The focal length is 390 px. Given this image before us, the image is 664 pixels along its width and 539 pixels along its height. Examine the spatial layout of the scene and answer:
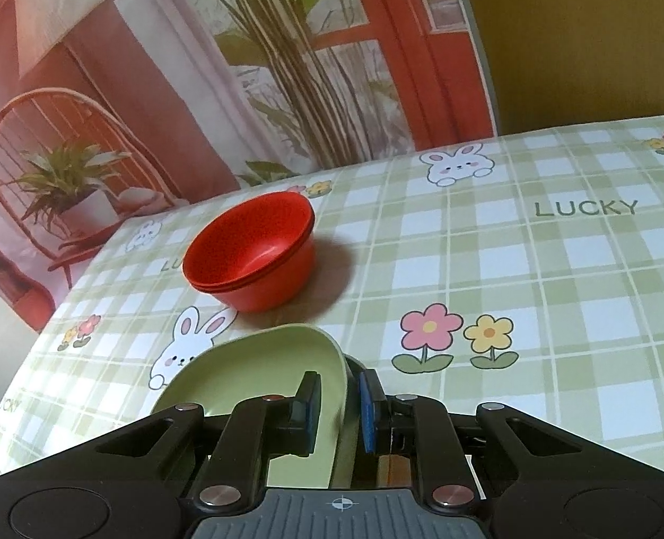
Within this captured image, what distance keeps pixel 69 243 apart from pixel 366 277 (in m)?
0.735

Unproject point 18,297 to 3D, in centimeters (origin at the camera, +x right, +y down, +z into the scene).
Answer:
(-84.6, 6.1, 83.0)

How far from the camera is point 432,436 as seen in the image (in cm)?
7.6

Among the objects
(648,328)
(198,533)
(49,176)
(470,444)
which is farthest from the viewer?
(49,176)

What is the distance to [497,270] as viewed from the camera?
0.266 m

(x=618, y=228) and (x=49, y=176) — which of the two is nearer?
(x=618, y=228)

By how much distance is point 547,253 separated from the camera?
259 mm

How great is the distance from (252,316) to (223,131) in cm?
32.9

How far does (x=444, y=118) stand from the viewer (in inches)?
17.73

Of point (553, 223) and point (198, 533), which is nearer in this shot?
point (198, 533)

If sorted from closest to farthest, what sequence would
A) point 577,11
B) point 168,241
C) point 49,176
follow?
point 577,11 < point 168,241 < point 49,176

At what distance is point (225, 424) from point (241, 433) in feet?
0.044

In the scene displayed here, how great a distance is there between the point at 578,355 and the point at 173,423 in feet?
0.699

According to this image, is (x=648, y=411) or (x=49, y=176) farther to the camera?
(x=49, y=176)

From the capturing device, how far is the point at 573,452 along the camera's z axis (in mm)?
63

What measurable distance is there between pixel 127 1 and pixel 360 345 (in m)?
0.503

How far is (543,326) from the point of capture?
0.219 meters

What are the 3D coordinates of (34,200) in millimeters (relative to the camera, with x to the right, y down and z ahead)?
(-602, -150, 636)

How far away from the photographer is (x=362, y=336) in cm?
27.1

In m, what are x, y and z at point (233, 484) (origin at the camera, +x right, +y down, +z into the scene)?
(-0.017, 0.036, 0.058)

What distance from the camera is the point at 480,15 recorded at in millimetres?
352

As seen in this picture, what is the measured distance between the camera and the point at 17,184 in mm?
600

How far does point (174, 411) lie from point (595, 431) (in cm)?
19.5
